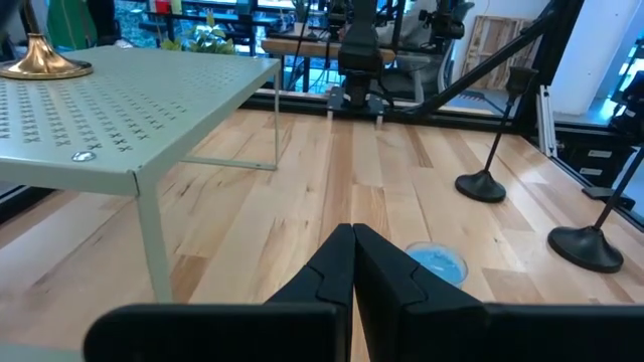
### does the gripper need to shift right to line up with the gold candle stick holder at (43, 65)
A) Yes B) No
B

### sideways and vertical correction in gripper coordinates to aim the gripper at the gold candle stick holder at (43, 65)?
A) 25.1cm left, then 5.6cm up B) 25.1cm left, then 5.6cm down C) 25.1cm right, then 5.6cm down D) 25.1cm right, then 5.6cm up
A

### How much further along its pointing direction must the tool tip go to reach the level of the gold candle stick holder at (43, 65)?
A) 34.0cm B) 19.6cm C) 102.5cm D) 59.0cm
B

